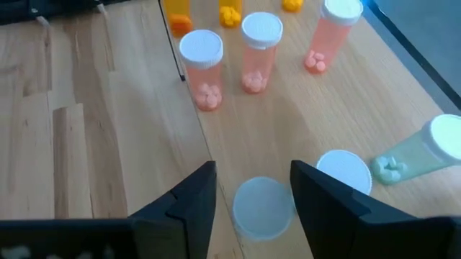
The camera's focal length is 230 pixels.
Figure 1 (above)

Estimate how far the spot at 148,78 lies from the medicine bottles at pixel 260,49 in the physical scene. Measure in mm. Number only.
283

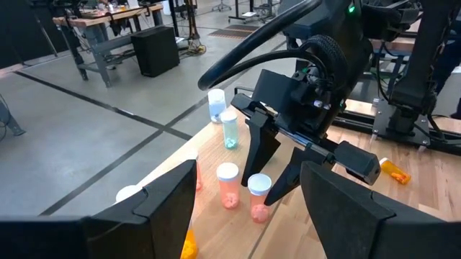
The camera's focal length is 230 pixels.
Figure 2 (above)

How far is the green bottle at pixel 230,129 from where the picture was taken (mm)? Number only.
385

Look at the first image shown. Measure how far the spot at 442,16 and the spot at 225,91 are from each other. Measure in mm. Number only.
2306

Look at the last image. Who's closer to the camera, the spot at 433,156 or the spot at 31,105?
spot at 433,156

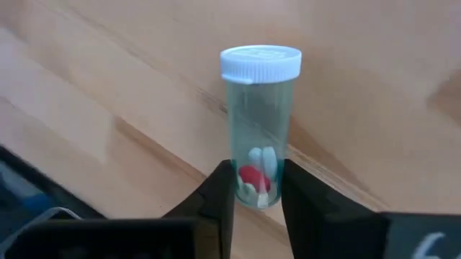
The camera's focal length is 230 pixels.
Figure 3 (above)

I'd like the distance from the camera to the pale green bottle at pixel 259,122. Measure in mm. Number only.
89

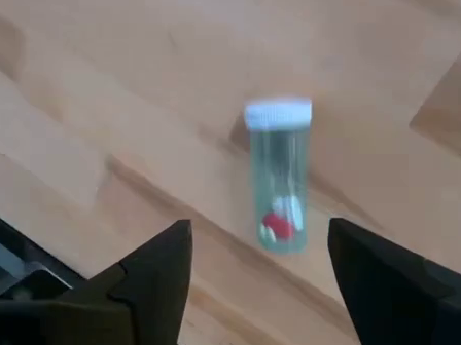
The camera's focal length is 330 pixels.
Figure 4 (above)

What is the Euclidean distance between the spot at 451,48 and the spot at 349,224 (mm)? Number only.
76

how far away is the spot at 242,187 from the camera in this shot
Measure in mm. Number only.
163

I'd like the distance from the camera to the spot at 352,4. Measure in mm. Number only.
124

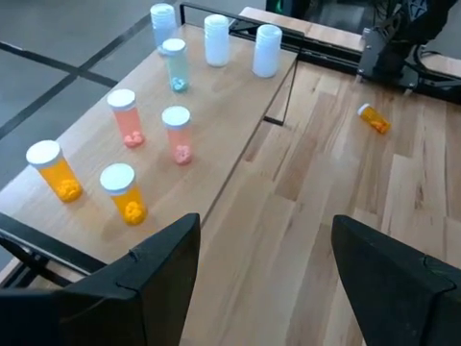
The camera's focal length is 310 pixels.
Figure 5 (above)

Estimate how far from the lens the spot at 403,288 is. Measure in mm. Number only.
67

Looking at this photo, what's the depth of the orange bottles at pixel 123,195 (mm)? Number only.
256

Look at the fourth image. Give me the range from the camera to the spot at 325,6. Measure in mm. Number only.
128

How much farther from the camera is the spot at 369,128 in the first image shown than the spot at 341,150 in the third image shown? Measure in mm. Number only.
84

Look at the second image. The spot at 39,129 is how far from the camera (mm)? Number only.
2408

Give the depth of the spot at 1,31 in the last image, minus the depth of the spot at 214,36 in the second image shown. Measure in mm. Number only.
-2583

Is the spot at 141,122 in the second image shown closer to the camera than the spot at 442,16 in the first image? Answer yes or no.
No.

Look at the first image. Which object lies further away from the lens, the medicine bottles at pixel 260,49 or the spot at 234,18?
spot at 234,18

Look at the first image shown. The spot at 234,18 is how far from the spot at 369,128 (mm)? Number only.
158

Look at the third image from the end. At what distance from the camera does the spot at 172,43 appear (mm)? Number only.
107

